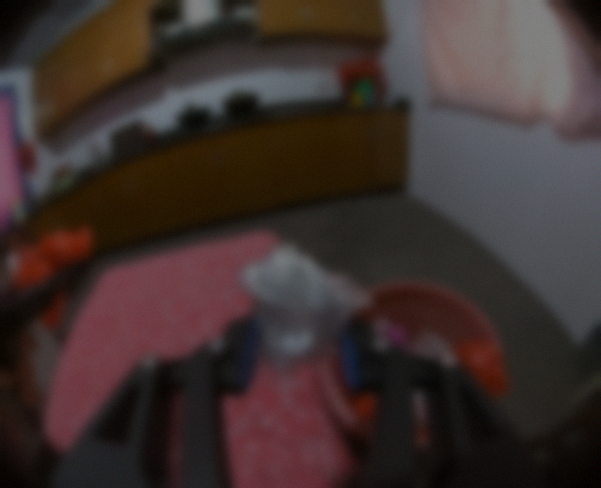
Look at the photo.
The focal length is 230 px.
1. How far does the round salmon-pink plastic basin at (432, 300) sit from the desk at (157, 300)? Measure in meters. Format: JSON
{"result_m": 0.52}
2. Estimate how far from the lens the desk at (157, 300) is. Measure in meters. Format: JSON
{"result_m": 0.39}
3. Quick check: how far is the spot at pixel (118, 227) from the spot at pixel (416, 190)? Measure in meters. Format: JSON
{"result_m": 2.57}
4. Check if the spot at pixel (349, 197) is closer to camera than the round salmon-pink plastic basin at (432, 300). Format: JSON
{"result": false}
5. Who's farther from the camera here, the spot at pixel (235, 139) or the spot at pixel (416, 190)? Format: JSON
{"result": "spot at pixel (416, 190)"}
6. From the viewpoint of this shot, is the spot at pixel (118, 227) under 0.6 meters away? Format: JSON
{"result": false}
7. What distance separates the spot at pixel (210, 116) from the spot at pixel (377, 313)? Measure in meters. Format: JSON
{"result_m": 2.04}
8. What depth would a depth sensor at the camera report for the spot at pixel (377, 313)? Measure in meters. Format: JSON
{"result_m": 0.37}
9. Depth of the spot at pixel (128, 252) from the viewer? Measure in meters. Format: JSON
{"result_m": 1.62}
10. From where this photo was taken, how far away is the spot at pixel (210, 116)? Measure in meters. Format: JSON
{"result_m": 1.70}
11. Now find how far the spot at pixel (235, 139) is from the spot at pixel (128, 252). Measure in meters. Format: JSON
{"result_m": 1.33}
